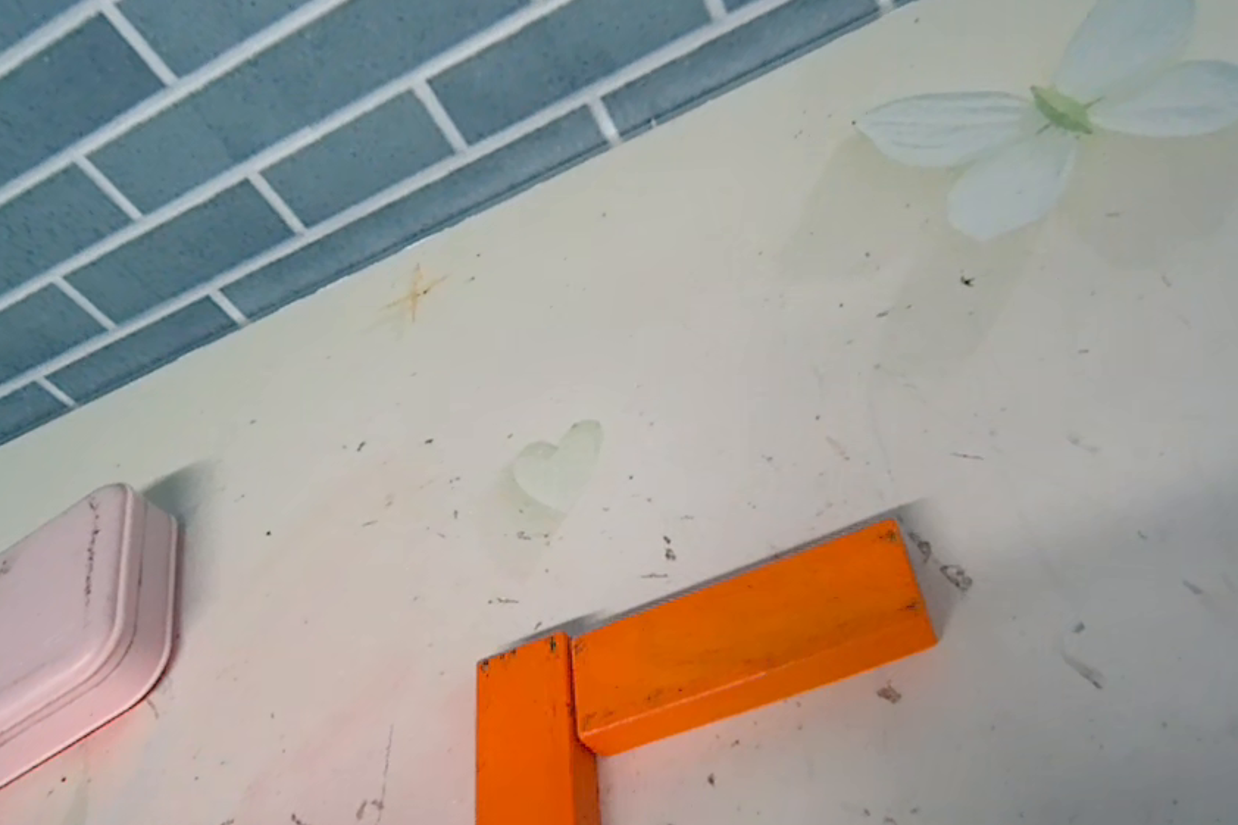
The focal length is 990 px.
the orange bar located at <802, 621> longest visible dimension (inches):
4
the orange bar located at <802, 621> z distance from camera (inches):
9
